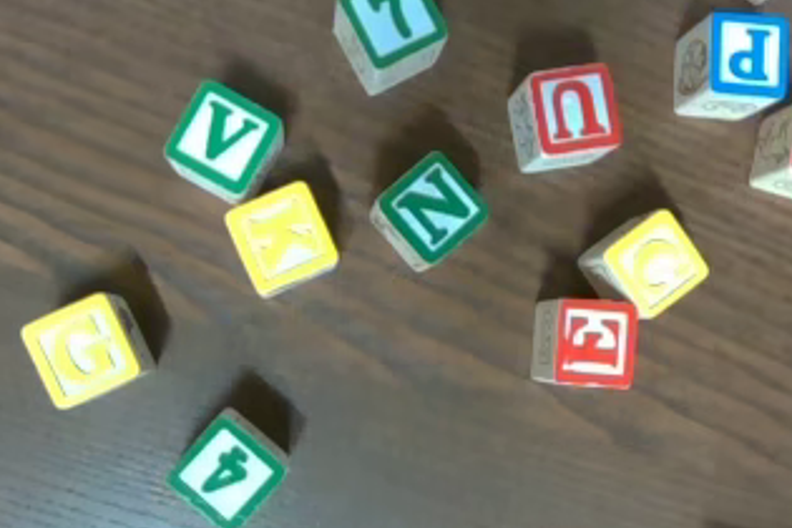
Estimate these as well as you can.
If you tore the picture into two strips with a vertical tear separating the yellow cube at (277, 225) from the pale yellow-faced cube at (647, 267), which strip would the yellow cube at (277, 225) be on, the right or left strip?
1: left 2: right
1
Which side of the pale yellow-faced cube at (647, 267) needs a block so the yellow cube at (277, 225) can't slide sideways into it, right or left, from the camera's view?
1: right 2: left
2
